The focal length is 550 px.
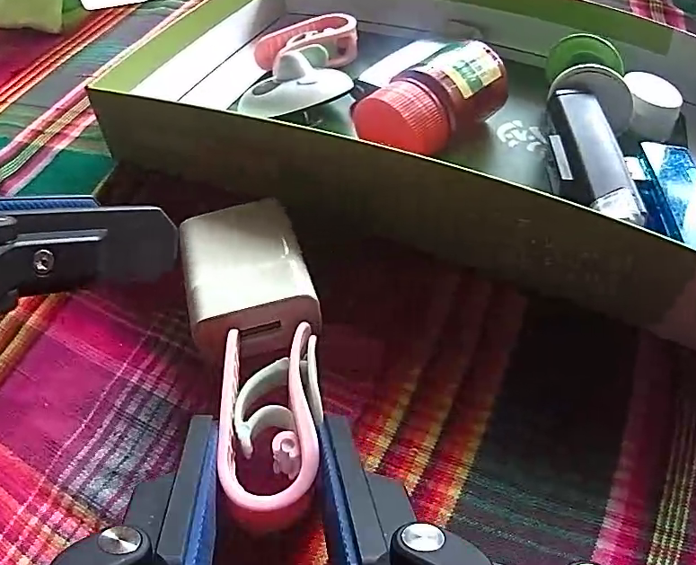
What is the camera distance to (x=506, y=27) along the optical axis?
237 mm

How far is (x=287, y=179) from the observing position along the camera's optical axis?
6.57 inches

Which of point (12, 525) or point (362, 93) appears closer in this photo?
point (12, 525)

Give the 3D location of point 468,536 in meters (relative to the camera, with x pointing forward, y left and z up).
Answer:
(0.115, -0.029, -0.057)

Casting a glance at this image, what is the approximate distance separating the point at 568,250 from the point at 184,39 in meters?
0.18

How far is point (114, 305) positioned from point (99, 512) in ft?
0.22

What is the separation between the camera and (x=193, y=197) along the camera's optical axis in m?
0.19

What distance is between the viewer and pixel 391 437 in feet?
0.43

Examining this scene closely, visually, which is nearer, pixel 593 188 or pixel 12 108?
pixel 593 188

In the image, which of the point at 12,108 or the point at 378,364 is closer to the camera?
the point at 378,364

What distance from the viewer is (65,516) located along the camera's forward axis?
117mm

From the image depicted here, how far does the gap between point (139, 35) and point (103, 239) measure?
0.758ft

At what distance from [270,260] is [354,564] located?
8.6cm

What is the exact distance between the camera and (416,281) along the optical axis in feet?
0.53

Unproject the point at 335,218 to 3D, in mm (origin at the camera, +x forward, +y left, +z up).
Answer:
(172, 4, 20)

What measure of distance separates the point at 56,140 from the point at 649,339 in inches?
9.81

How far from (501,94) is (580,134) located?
0.04 m

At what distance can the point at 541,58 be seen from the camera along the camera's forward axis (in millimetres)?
235

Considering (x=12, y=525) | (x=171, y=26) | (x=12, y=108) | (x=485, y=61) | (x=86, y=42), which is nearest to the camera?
(x=12, y=525)

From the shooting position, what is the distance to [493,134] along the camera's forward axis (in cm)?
20.3

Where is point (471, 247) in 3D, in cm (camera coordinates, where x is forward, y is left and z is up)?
(15.5, -3.5, 1.0)

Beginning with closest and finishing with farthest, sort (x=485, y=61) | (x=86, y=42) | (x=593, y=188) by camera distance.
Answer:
(x=593, y=188), (x=485, y=61), (x=86, y=42)

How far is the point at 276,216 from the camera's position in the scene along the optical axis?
0.15m
